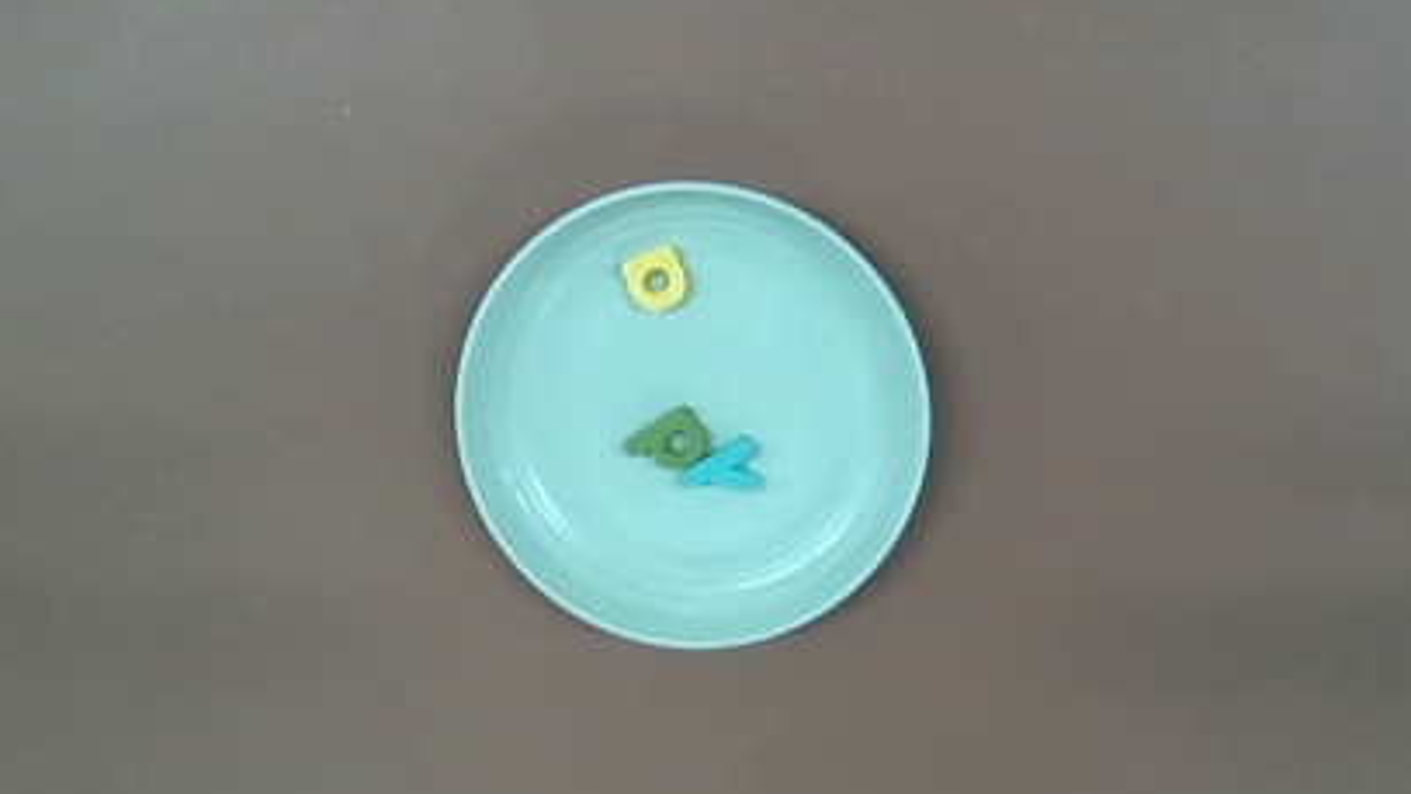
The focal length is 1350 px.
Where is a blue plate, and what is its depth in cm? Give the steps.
Location: (785, 348)
Opposite edges: (455, 416), (927, 416)
Size in pixels = 927 - 455 = 472 px
Physical size ≈ 19.8 cm
Depth = focal length * physical size / size in pixels = 1350 * 19.8 / 472 = 56.6 cm
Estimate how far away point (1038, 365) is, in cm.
57.0
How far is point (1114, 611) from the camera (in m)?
0.59
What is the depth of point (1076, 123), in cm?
55.1
